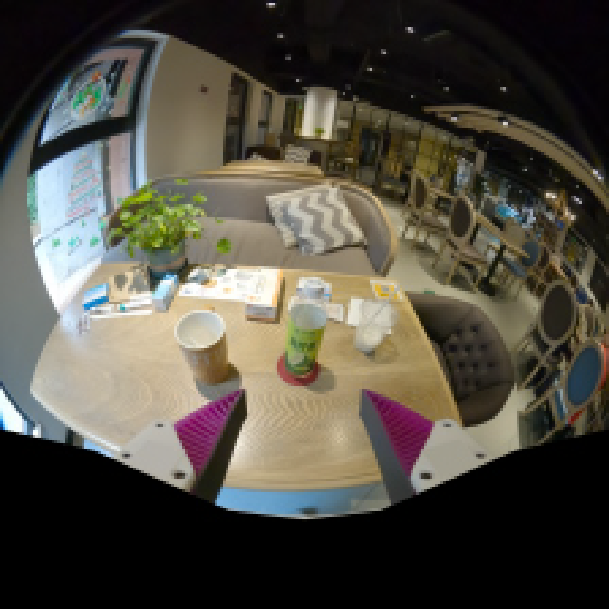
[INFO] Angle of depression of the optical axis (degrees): 41
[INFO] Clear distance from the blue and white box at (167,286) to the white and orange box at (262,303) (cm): 22.0
